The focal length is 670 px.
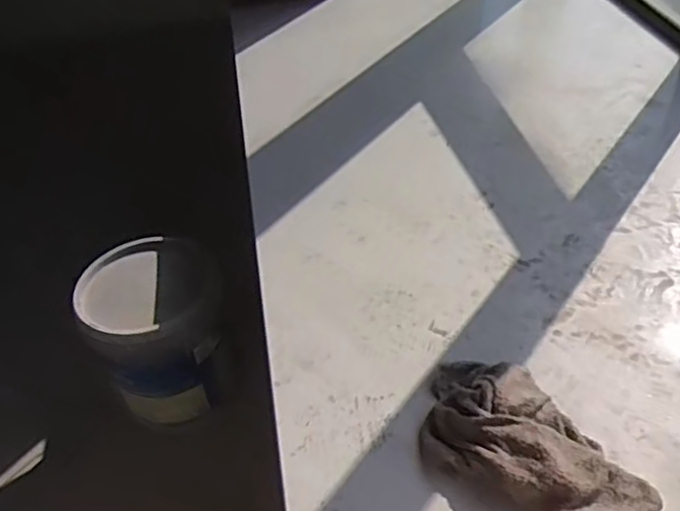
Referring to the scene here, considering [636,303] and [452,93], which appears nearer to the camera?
[636,303]

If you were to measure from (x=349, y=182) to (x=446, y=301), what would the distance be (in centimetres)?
33.0

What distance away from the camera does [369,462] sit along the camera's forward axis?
30.66 inches

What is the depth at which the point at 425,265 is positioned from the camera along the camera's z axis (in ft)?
3.372

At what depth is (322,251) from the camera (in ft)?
3.483

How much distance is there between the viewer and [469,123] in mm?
1335

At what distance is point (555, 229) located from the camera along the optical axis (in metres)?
1.088

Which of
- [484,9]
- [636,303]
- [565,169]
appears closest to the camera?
[636,303]

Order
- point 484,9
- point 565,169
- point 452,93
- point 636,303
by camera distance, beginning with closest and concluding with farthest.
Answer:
point 636,303 → point 565,169 → point 452,93 → point 484,9

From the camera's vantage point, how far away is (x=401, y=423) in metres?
0.816

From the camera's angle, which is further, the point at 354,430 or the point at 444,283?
the point at 444,283

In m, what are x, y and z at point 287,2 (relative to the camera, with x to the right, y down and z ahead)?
(-0.147, -0.691, 1.875)

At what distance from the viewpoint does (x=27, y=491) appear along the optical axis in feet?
4.625

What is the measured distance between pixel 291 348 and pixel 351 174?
0.423 meters

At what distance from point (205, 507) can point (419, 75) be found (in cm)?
104.7

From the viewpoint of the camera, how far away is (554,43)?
5.168 ft

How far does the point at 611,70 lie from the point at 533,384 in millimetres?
911

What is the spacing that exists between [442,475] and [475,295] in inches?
11.97

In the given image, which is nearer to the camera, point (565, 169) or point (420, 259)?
point (420, 259)

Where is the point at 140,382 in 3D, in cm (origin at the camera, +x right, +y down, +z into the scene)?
(-42.8, 27.3, 139.2)

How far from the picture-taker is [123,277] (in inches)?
54.26

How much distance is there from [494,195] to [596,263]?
0.219 metres

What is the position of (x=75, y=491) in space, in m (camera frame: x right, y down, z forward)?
(-0.582, 0.517, 1.402)
